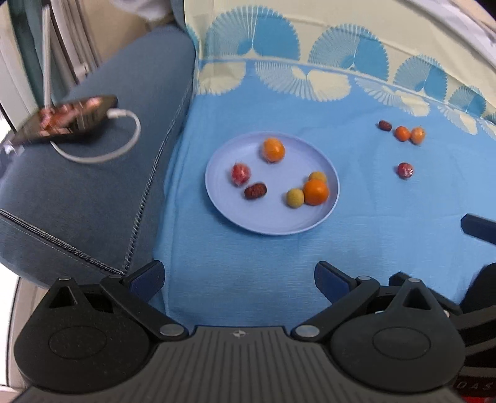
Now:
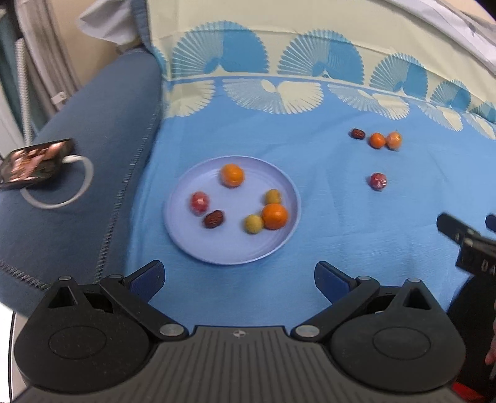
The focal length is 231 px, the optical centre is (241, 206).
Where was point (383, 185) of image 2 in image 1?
[410, 174]
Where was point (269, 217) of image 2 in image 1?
[310, 192]
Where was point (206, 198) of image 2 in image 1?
[247, 170]
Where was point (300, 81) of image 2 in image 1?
[329, 72]
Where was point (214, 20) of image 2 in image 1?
[250, 4]
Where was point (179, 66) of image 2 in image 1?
[211, 45]
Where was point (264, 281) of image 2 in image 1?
[305, 253]
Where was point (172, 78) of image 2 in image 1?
[204, 57]
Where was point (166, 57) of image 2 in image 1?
[199, 35]
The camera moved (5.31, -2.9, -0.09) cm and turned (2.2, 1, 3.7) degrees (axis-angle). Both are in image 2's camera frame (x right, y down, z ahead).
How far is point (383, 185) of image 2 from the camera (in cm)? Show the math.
In image 1: (410, 174)
Lens distortion: too large to triangulate
Depth ≈ 35.4 cm
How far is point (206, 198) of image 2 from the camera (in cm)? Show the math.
In image 1: (247, 170)
Lens distortion: small
Without the rotation = (247, 170) rotated by (-2.2, -1, -3.7) degrees = (241, 179)
Shift in x = 241 - 206 = 35 px
Pixels from centre = 241 - 241 = 0 px
Depth = (focal length × move right - pixels from centre × move ahead) / shift = (231 × 5.31 - 0 × (-0.09)) / 35 = (1226.61 - 0) / 35 = 1226.61 / 35 = 35.0 cm
